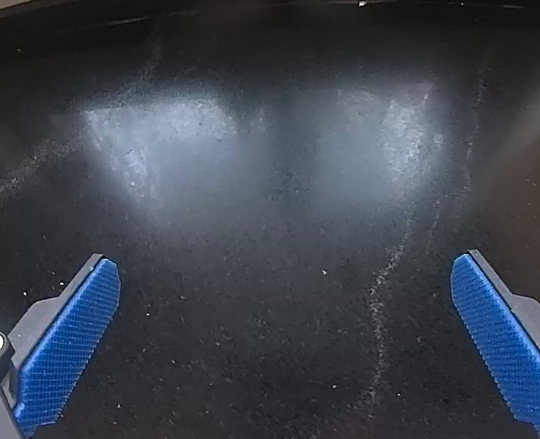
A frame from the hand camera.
Question: At what distance from the camera does the dark speckled countertop at pixel 280,141 appear in cm? Round it.
Answer: 32 cm.

Question: Estimate depth: the spot at 138,90. [cm] Round it.
Answer: 35 cm.

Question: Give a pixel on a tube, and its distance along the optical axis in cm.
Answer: Not in the image.

Question: 12 cm — is the spot at 441,288 closer than that to the camera? Write 1 for yes and 0 for no.
Answer: 0

